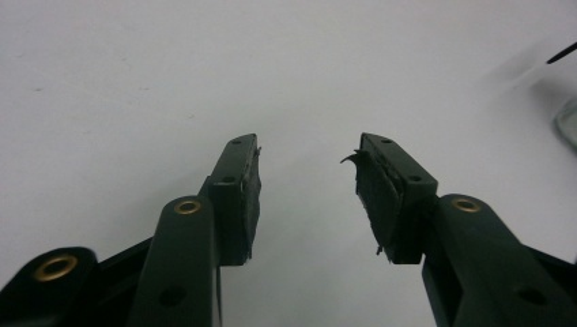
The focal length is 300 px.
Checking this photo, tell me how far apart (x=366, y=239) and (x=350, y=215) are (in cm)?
1.4

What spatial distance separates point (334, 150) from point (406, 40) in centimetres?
12.9

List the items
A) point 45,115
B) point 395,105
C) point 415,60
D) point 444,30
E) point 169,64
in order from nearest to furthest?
point 45,115
point 169,64
point 395,105
point 415,60
point 444,30

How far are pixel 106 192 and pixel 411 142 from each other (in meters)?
0.17

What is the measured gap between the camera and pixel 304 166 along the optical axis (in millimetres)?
164

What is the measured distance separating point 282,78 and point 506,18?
0.813ft

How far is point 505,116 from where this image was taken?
0.22 m

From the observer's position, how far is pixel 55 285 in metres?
0.05

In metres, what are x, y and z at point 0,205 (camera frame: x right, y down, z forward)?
(-0.124, 0.018, 0.127)

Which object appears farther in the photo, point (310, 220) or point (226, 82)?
point (226, 82)

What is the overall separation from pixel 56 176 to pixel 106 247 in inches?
1.70

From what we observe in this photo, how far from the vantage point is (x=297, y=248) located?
142 millimetres

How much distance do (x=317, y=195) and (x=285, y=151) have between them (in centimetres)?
3.0

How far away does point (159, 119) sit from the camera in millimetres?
160

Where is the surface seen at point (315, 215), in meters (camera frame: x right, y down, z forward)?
(0.013, 0.027, 0.152)

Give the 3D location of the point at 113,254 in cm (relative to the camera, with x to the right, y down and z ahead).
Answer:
(-7.5, 3.9, 12.6)

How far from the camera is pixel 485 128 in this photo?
0.684ft

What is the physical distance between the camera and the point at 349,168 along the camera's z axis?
0.17 metres

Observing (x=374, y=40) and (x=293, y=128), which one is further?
(x=374, y=40)

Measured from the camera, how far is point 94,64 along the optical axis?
16.8 centimetres

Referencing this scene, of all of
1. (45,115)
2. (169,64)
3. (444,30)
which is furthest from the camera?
(444,30)

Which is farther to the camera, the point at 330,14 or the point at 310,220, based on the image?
the point at 330,14

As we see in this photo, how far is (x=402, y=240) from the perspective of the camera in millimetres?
80
